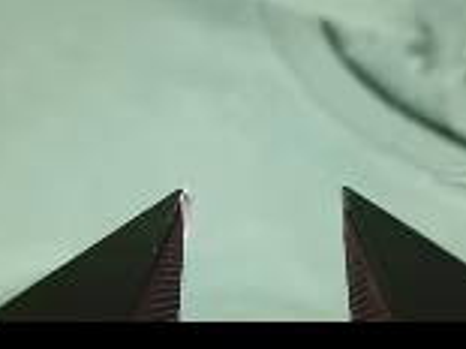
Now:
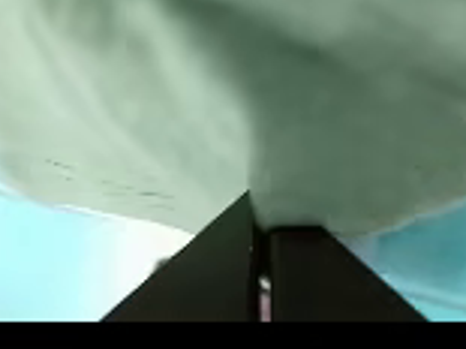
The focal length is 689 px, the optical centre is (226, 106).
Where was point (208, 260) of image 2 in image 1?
on the gripper
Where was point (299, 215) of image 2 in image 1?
on the gripper
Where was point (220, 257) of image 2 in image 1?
on the gripper
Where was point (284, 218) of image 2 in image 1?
on the gripper
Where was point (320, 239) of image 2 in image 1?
on the gripper
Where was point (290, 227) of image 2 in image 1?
on the gripper
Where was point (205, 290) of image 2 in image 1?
on the gripper
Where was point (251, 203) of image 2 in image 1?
on the gripper
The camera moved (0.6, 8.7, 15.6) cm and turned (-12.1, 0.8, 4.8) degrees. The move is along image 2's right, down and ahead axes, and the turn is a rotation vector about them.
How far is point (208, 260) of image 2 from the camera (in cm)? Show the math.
In image 1: it moves with the camera, so can't triangulate
Depth ≈ 12.5 cm
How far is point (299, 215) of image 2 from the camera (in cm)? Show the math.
In image 1: it moves with the camera, so can't triangulate
Depth ≈ 15.5 cm
